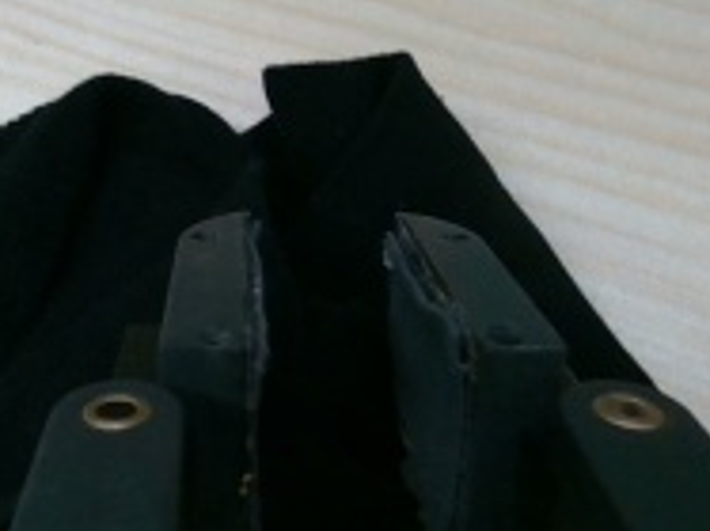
[request] Given 0.1 m, is the spot at (529, 347) nearer the camera than that?
[reply] Yes.
[request] checking depth order, the spot at (317, 271) or the spot at (647, 430) nearer the camera? Use a full sentence.
[reply] Comparing how far the spot at (317, 271) and the spot at (647, 430) are from the camera, the nearer is the spot at (647, 430).
[request] Is the separation between the black cloth at pixel (17, 271) and the camera under 0.084 m?
[reply] No.
[request] Please tell me the depth of the spot at (237, 354) as seen from the camera. [meters] Use a full sentence.
[reply] Along the camera's viewing axis, the spot at (237, 354) is 0.076 m out.
[request] Give me the depth of the spot at (544, 267). [meters] Use a full sentence.
[reply] Relative to the camera, the spot at (544, 267) sits at a depth of 0.170 m.
